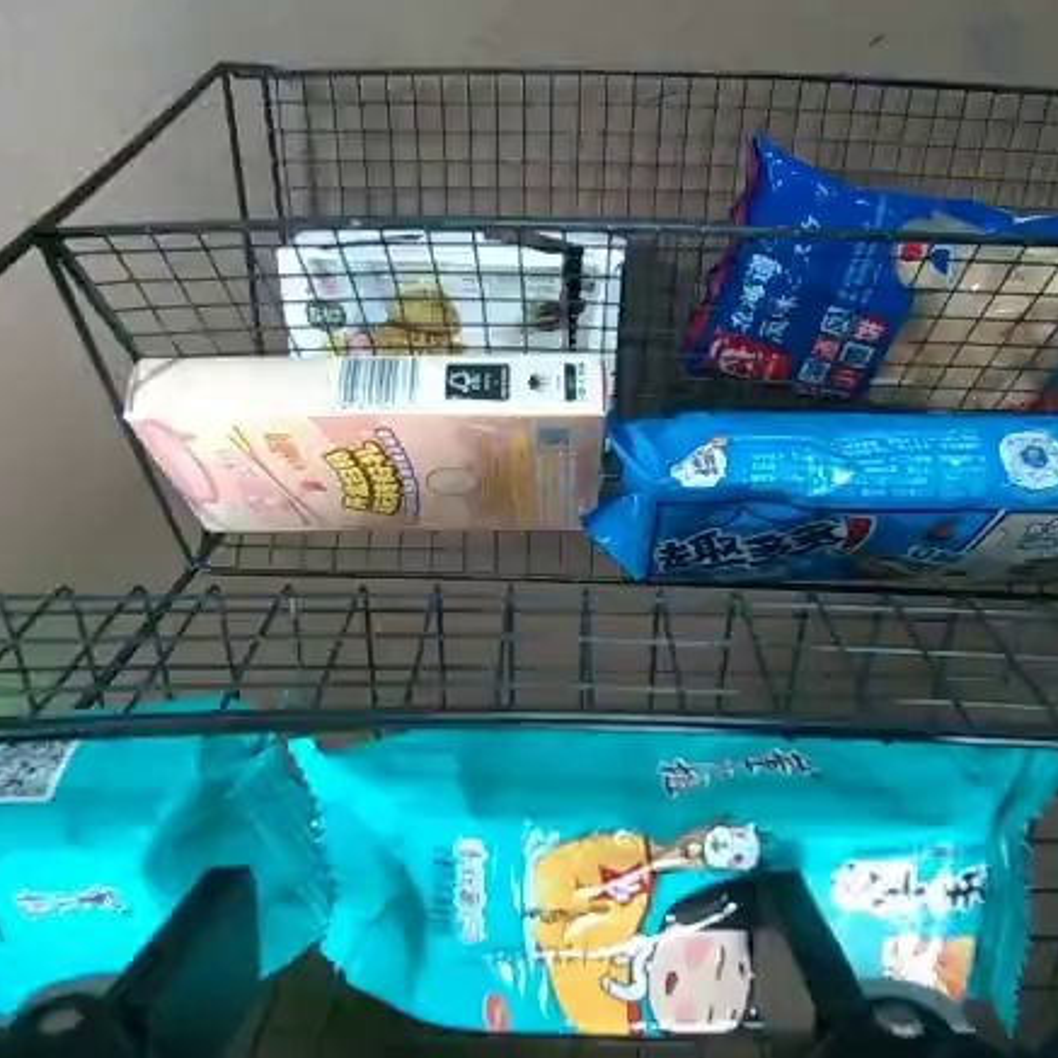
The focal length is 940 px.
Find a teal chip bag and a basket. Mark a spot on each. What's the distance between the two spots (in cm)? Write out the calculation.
Teal chip bag: pixel (536, 880), depth ≈ 15.1 cm
Basket: pixel (519, 153), depth ≈ 45.0 cm
Gap in the image plane ≈ 24.8 cm
Depth gap = 45.0 - 15.1 = 29.9 cm
Straight-line distance = √(gap in the image plane² + depth gap²) = √(24.8² + 29.9²) = 38.8 cm
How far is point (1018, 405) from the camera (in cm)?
45.8
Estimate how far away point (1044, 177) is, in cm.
44.7
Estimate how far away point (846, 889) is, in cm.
14.7
